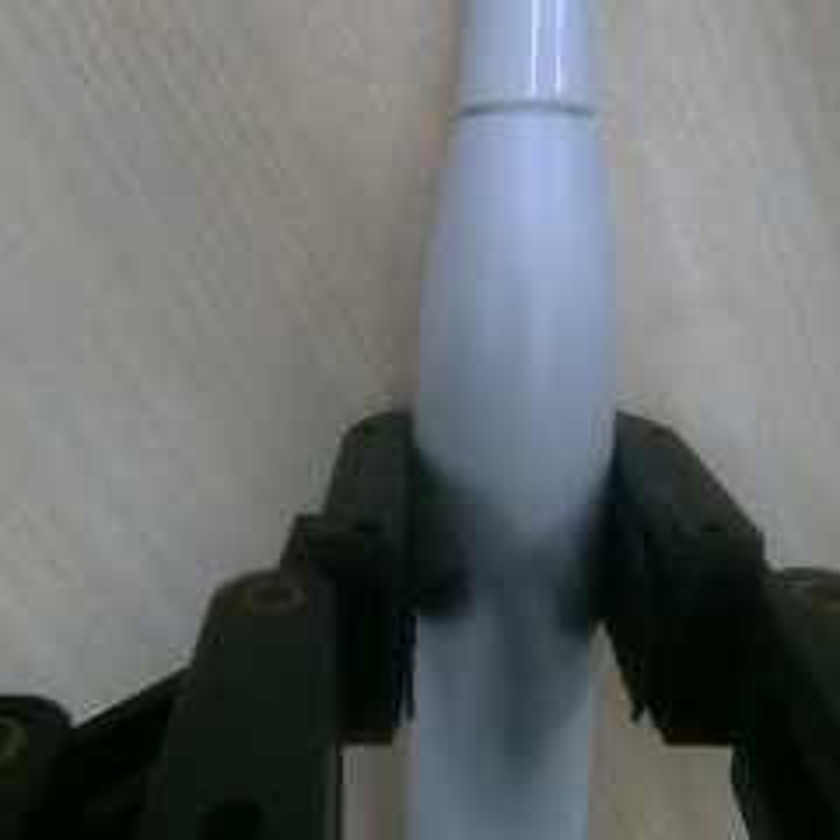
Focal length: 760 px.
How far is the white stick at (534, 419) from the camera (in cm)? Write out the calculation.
Physical size ≈ 2.1 cm
Endpoints: (418, 419), (610, 420)
Size in the image = sqrt((610 - 418)^2 + (420 - 419)^2) = 192 px
Distance from the camera = focal length * physical size / size in the image = 760 * 2.1 / 192 = 8.3 cm
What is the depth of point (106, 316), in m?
0.107
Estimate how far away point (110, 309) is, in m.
0.107
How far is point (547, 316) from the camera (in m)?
0.077
